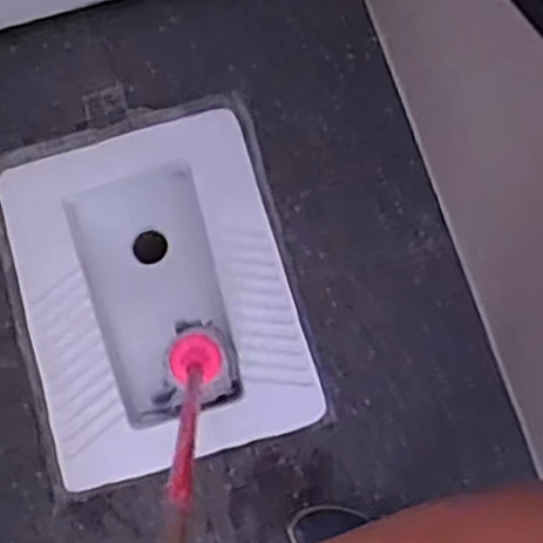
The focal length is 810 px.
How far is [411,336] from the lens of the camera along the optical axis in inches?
51.98

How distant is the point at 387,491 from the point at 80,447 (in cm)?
49.2

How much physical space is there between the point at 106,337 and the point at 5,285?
0.195m

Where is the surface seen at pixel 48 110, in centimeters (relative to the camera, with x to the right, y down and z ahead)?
(-39.8, -28.7, 142.3)

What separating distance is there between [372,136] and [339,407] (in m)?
0.459

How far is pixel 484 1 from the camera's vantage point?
85.8cm

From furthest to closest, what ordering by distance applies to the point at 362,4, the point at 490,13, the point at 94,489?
the point at 362,4 → the point at 94,489 → the point at 490,13

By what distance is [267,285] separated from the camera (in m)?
1.357

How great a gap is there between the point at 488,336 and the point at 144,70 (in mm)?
743

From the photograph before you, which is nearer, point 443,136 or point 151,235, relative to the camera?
point 443,136

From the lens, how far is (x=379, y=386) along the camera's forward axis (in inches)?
51.53

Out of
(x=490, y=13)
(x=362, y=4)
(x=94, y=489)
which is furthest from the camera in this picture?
(x=362, y=4)

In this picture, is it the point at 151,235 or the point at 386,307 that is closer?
the point at 386,307

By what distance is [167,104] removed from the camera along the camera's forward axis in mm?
1435

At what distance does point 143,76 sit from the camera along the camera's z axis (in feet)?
4.716

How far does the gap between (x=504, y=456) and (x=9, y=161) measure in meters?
0.959

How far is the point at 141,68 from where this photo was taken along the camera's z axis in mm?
1435

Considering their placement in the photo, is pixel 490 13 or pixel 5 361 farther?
pixel 5 361

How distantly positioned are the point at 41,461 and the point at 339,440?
1.568ft

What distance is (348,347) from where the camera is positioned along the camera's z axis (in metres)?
1.316

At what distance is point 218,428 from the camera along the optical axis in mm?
1328

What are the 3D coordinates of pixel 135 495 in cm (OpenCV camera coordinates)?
(-22.1, 36.3, 131.3)

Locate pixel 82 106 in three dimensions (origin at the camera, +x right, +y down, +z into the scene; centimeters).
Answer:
(-33.6, -29.5, 142.3)
